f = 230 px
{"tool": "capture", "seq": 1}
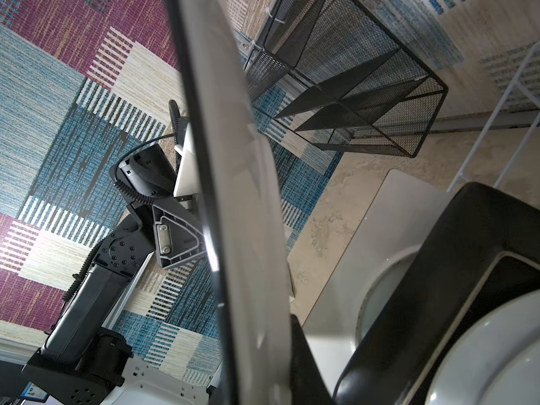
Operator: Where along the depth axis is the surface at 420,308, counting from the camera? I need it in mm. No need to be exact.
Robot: ~161 millimetres
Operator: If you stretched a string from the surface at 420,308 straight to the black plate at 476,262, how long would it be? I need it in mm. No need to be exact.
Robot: ~46 millimetres
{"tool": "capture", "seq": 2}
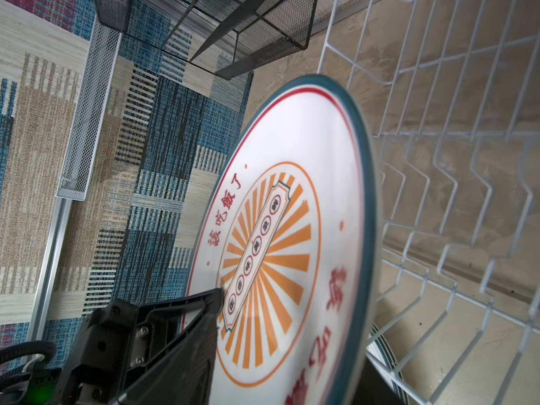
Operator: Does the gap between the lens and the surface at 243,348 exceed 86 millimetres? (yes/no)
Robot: Yes
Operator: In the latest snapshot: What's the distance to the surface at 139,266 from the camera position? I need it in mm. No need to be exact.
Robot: ~710 millimetres
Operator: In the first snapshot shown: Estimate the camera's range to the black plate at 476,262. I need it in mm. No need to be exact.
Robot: ~152 millimetres
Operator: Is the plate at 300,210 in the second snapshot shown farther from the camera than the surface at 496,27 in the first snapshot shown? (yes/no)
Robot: No
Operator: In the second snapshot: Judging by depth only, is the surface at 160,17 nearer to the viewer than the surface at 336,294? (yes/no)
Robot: No
